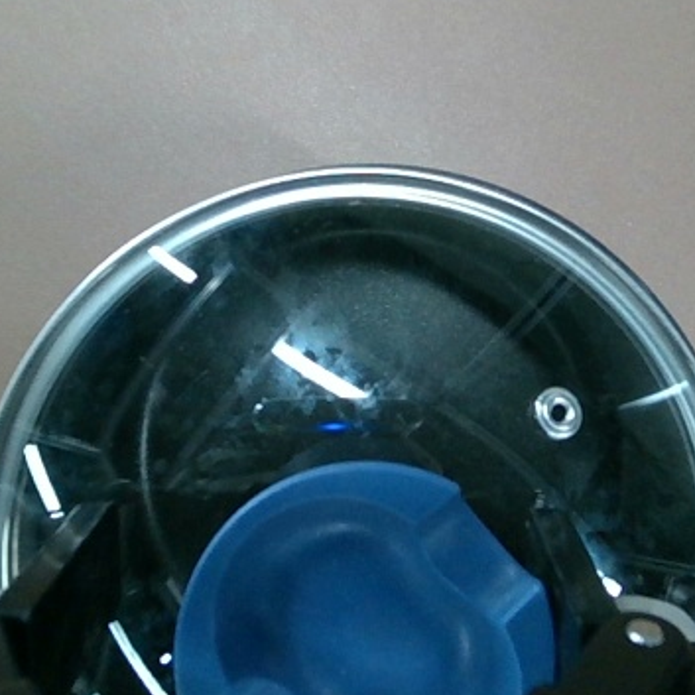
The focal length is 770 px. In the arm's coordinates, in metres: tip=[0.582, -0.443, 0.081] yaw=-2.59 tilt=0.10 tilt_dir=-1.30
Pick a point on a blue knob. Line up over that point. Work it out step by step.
Blue knob: at (359, 595)
Going straight down, the gripper lands at: (322, 527)
Offset right in the image ≈ 0.007 m
Offset up in the image ≈ 0.004 m
Image right, in the arm's axes = (cos(yaw), sin(yaw)) = (cos(-2.59), sin(-2.59)) = (-0.852, -0.524)
Image up, in the arm's axes = (-sin(yaw), cos(yaw)) = (0.524, -0.852)
Move = offset right × image right + offset up × image up = 0.007 × (-0.852, -0.524) + 0.004 × (0.524, -0.852) = (-0.004, -0.007) m
New position = tip + move = (0.582, -0.443) + (-0.004, -0.007) = (0.578, -0.450) m
Length of the move = √((-0.004)² + (-0.007)²) = 0.008 m
Lined up already (within 0.02 m)? 0.008 < 0.02, so yes
